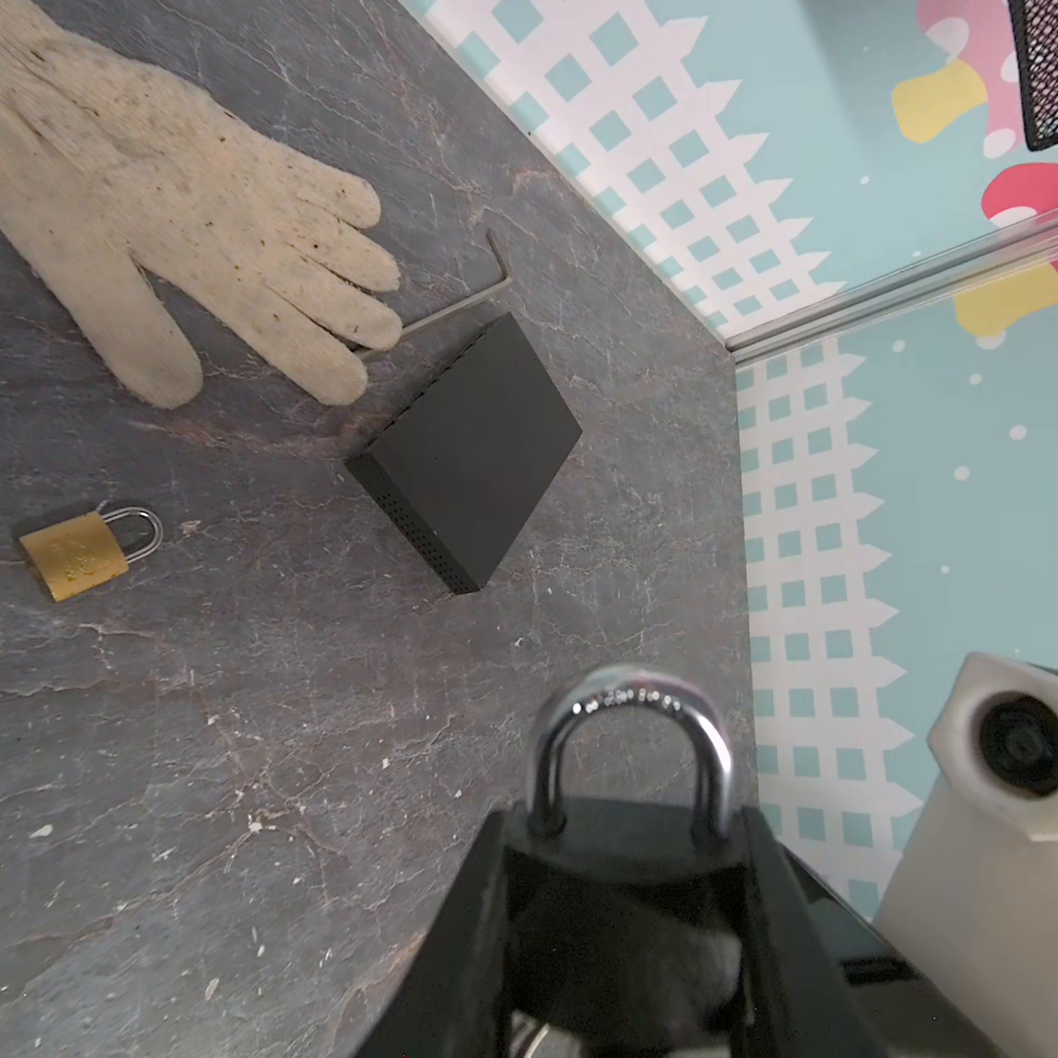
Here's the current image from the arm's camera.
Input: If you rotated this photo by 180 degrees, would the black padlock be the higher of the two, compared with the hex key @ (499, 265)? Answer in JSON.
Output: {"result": "yes"}
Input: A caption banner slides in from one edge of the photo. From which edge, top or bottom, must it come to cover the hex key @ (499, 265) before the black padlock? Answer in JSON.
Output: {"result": "top"}
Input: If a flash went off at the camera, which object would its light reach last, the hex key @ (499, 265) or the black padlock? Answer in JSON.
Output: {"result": "the hex key"}
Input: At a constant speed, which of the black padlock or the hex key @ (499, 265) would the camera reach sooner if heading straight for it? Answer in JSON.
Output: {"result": "the black padlock"}
